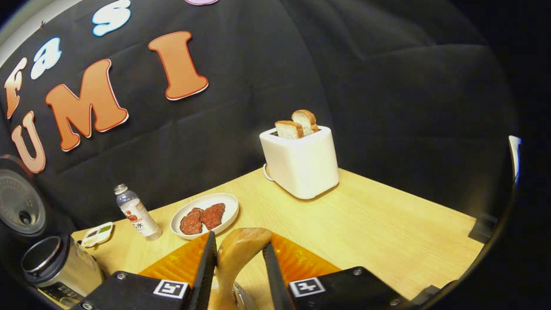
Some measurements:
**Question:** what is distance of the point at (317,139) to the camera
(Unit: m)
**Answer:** 0.388 m

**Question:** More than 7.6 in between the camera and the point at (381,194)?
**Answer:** yes

